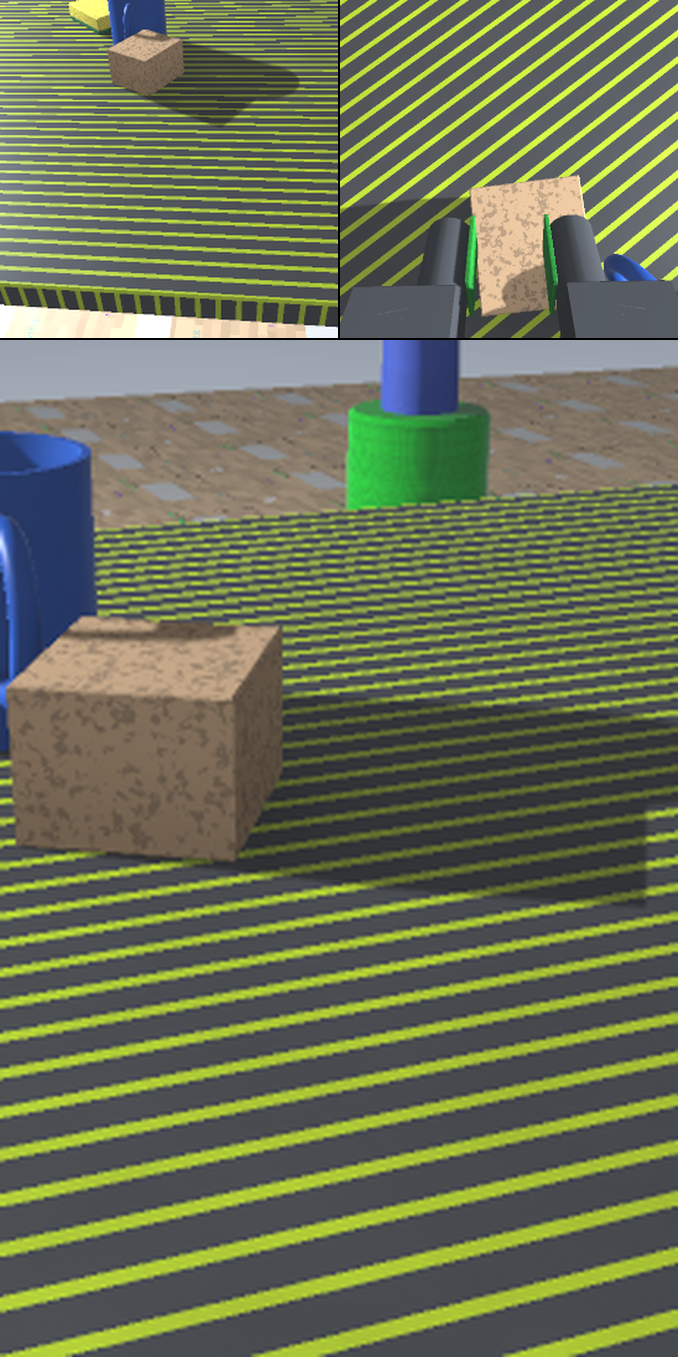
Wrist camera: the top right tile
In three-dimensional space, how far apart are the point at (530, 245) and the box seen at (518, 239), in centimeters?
0.7 cm.
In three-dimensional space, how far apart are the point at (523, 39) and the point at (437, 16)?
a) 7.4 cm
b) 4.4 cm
a
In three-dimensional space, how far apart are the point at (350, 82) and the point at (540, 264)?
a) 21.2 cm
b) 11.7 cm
a
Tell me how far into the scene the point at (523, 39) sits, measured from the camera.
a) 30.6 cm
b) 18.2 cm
a
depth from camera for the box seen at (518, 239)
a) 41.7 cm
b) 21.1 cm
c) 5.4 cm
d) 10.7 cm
b
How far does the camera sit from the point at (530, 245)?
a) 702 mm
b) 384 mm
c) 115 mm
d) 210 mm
d
